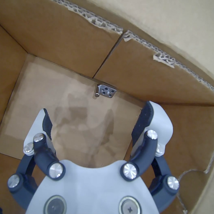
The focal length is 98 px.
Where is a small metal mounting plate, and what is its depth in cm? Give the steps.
Pixel: (105, 92)
Edge pixels: (95, 90), (116, 91)
Span in the image = sqrt((116 - 95)**2 + (91 - 90)**2) = 21 px
Real span ~ 4.5 cm
Distance from the camera = focal length * real span / span in the image = 98 * 4.5 / 21 = 21.0 cm
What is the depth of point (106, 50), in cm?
9.9
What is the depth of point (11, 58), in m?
0.151
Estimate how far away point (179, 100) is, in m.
0.145
